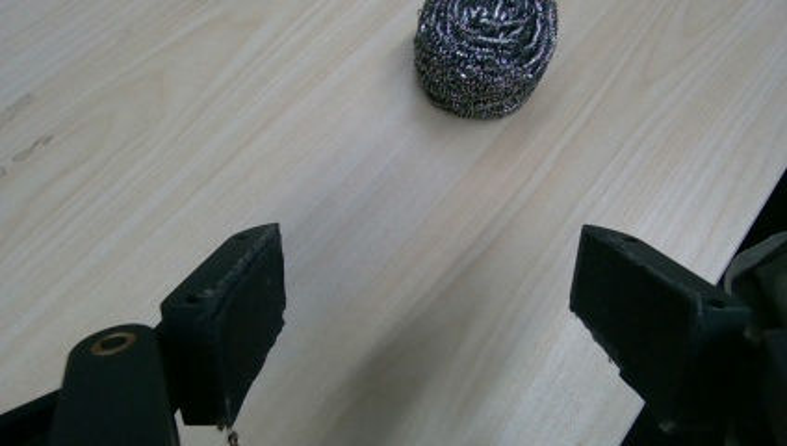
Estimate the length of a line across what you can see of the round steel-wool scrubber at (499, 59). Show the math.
Real span ≈ 5.4 cm
Edges: (414, 59), (550, 59)
Span in pixels = 550 − 414 = 136 px
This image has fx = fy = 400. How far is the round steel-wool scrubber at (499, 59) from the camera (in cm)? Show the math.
Depth = focal length × real span / span in pixels = 400 × 5.4 / 136 = 15.9 cm
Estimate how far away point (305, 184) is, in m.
0.17
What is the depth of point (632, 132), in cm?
18.1
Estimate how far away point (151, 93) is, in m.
0.19
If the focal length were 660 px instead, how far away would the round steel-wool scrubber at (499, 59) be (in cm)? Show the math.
Depth = focal length × real span / span in pixels = 660 × 5.4 / 136 = 26.2 cm
